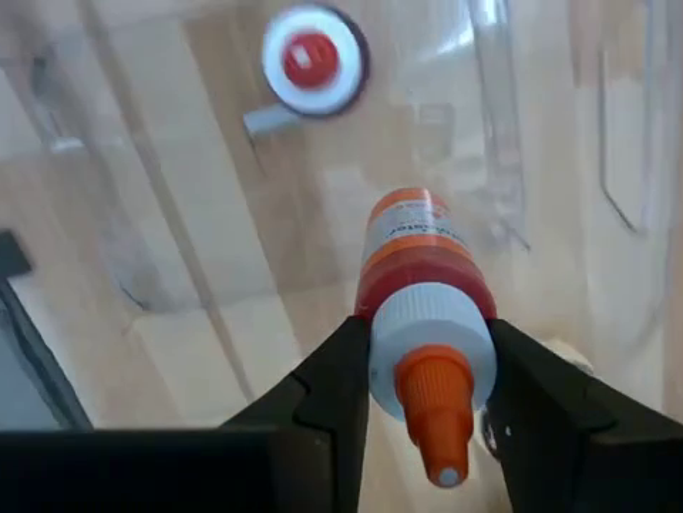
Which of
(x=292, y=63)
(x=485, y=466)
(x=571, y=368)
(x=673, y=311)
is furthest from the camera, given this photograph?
(x=485, y=466)

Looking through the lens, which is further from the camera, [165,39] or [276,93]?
[165,39]

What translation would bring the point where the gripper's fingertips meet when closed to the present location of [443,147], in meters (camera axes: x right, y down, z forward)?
(0.032, -0.075, 0.129)

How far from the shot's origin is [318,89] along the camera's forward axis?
0.13 metres

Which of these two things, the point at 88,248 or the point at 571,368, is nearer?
the point at 571,368

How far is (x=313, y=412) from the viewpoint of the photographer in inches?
2.49

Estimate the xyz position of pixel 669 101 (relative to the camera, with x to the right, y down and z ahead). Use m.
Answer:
(0.170, -0.080, 0.224)

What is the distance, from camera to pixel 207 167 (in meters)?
0.24

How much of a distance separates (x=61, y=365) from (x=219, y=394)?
0.306 ft

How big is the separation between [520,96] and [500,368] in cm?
18.3

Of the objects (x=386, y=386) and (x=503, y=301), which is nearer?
(x=386, y=386)

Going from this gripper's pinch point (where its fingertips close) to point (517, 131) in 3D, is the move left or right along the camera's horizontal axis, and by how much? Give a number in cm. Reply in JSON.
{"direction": "right", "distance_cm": 7.0}

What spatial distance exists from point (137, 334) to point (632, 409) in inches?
10.75

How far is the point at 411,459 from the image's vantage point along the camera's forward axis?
313mm

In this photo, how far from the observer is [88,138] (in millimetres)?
241

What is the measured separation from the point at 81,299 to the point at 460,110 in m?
0.23

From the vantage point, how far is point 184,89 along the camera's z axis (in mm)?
230

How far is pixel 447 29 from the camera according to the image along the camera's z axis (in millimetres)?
216

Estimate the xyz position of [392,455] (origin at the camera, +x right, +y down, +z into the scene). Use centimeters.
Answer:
(3.5, 13.5, 31.3)

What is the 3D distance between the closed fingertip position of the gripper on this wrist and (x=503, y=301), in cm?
17.8

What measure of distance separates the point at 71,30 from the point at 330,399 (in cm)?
23.2

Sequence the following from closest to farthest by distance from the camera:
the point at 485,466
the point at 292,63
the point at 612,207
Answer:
the point at 292,63, the point at 612,207, the point at 485,466

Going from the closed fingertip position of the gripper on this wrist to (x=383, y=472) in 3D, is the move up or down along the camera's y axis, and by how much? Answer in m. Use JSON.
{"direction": "down", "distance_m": 0.130}

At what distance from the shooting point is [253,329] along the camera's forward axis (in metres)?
0.28

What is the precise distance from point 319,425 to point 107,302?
0.25 meters

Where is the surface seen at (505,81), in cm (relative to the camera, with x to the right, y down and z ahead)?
(8.2, -8.7, 22.4)

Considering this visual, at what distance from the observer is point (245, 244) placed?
10.20 inches
